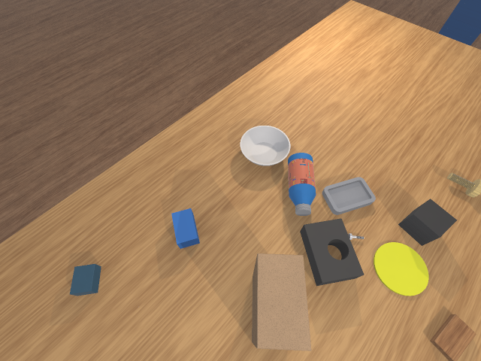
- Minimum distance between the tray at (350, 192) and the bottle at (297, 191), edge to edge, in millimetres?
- Roughly 23 millimetres
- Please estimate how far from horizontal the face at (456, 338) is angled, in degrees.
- Roughly 0°
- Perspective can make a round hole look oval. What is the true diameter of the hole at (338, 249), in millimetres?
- Roughly 37 millimetres
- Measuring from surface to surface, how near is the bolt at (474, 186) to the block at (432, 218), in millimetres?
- Roughly 108 millimetres
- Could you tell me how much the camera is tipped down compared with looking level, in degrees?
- Roughly 59°
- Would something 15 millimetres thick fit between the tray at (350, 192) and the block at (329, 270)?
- Yes
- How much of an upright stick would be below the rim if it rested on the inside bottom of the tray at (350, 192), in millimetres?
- Roughly 8 millimetres
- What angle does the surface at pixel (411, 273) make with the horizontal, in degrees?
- Roughly 0°
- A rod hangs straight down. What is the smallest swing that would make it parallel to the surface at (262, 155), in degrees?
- Roughly 90°
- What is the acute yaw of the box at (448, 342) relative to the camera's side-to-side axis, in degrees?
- Roughly 37°
